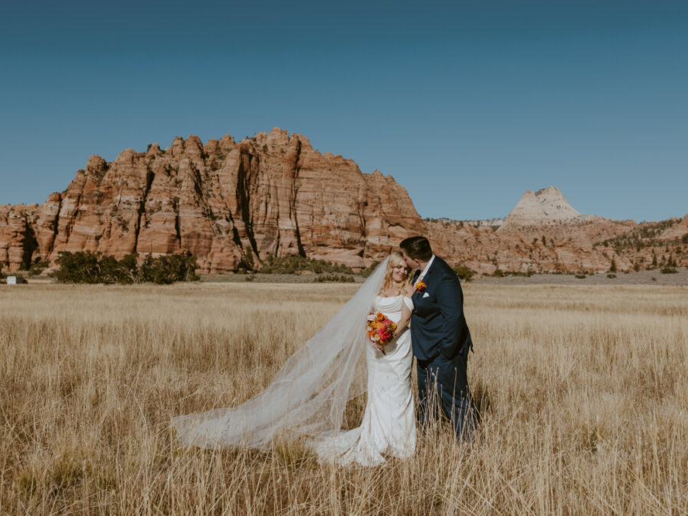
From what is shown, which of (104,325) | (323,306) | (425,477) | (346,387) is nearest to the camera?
(425,477)

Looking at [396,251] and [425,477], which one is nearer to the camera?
[425,477]

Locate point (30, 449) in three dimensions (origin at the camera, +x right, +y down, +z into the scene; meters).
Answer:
(-2.81, 1.71, 4.08)

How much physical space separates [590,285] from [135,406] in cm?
5225

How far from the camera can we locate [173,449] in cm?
414

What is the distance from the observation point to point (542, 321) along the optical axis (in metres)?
13.8

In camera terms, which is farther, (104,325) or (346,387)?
(104,325)

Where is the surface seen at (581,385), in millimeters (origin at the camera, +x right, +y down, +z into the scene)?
(3423, 1843, 6566)

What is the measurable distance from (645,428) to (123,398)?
5.81 meters

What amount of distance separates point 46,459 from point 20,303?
712 inches

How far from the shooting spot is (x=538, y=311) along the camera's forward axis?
59.9 ft

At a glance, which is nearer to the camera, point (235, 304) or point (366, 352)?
point (366, 352)

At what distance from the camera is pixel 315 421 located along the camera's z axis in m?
4.69

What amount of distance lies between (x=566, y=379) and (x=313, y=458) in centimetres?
453

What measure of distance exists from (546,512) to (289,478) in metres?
2.01

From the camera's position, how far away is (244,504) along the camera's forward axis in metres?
3.27

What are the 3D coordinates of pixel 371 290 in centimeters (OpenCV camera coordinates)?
(29, 34, 475)

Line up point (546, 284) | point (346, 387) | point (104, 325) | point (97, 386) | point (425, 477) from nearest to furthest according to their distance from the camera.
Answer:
point (425, 477)
point (346, 387)
point (97, 386)
point (104, 325)
point (546, 284)

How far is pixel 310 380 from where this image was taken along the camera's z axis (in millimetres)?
4736

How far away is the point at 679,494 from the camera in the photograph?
3.13 m

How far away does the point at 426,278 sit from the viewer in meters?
4.49

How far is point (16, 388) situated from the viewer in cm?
610

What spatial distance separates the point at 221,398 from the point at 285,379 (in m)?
1.29
